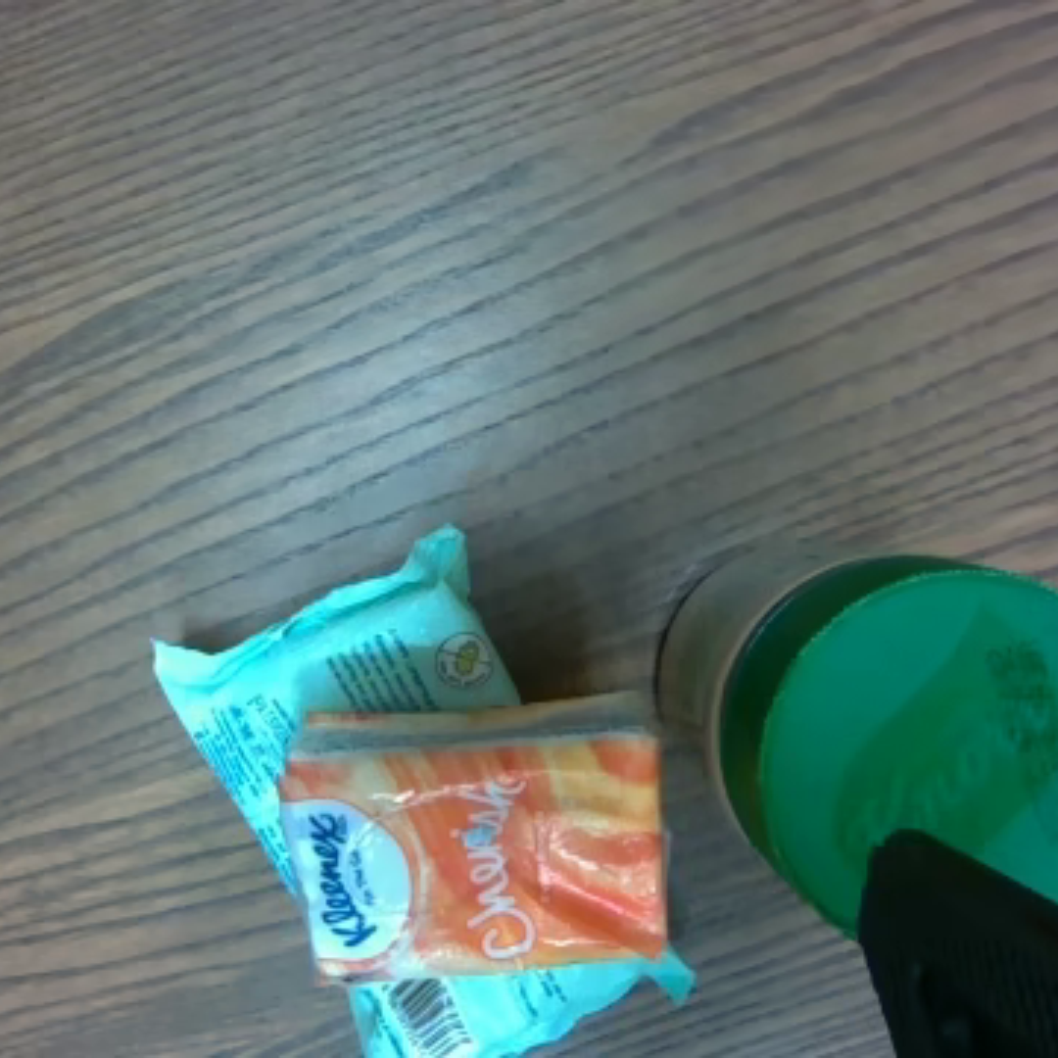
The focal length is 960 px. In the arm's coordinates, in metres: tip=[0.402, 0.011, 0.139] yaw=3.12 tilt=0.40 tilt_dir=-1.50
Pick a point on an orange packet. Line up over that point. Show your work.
Orange packet: pixel (468, 818)
Where the gripper would land: (432, 673)
Error right in the image ≈ 0.008 m
Error up in the image ≈ -0.022 m
Image right, in the arm's axes = (cos(yaw), sin(yaw)) = (cos(3.12), sin(3.12)) = (-1.000, 0.022)
Image up, in the arm's axes = (-sin(yaw), cos(yaw)) = (-0.022, -1.000)
Move = error right × image right + error up × image up = 0.008 × (-1.000, 0.022) + (-0.022) × (-0.022, -1.000) = (-0.008, 0.022) m
Target = tip + move = (0.402, 0.011) + (-0.008, 0.022) = (0.394, 0.033) m
Distance to move = √((-0.008)² + 0.022²) = 0.023 m
Lined up before the move (within 0.02 m)? 0.023 ≥ 0.02, so no
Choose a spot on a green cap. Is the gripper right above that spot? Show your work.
Green cap: pixel (965, 718)
Where the gripper would land: (432, 673)
Error right in the image ≈ 0.086 m
Error up in the image ≈ 0.004 m
Image right, in the arm's axes = (cos(yaw), sin(yaw)) = (cos(3.12), sin(3.12)) = (-1.000, 0.022)
Image up, in the arm's axes = (-sin(yaw), cos(yaw)) = (-0.022, -1.000)
Move = error right × image right + error up × image up = 0.086 × (-1.000, 0.022) + 0.004 × (-0.022, -1.000) = (-0.086, -0.002) m
Target = tip + move = (0.402, 0.011) + (-0.086, -0.002) = (0.316, 0.009) m
Distance to move = √((-0.086)² + (-0.002)²) = 0.086 m
Lined up (within 0.02 m)? 0.086 ≥ 0.02, so no
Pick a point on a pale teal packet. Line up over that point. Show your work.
Pale teal packet: pixel (383, 650)
Where the gripper would land: (432, 673)
Error right in the image ≈ -0.010 m
Error up in the image ≈ 0.005 m
Image right, in the arm's axes = (cos(yaw), sin(yaw)) = (cos(3.12), sin(3.12)) = (-1.000, 0.022)
Image up, in the arm's axes = (-sin(yaw), cos(yaw)) = (-0.022, -1.000)
Move = error right × image right + error up × image up = -0.010 × (-1.000, 0.022) + 0.005 × (-0.022, -1.000) = (0.010, -0.005) m
Target = tip + move = (0.402, 0.011) + (0.010, -0.005) = (0.412, 0.006) m
Distance to move = √(0.010² + (-0.005)²) = 0.011 m
Lined up before the move (within 0.02 m)? 0.011 < 0.02, so yes
